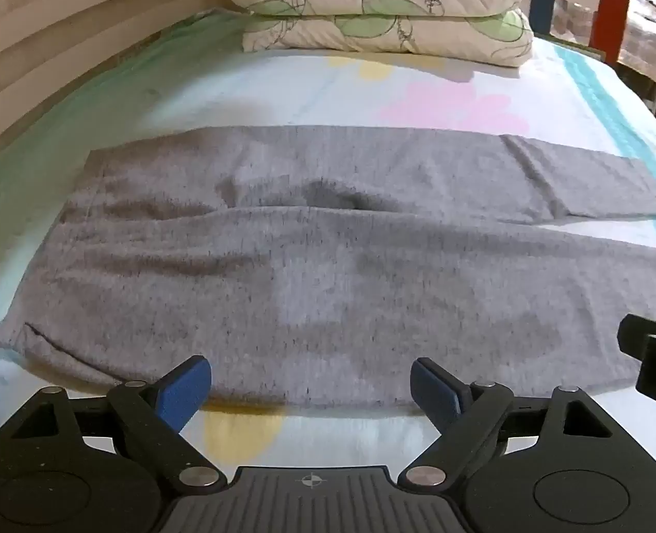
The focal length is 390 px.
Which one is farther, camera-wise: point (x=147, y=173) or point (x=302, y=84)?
point (x=302, y=84)

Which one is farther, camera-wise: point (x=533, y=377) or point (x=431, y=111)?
point (x=431, y=111)

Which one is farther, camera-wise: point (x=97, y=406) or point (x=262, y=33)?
point (x=262, y=33)

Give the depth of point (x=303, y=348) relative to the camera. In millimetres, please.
approx. 263 mm

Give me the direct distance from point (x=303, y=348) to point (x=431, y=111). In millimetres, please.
approx. 440 mm

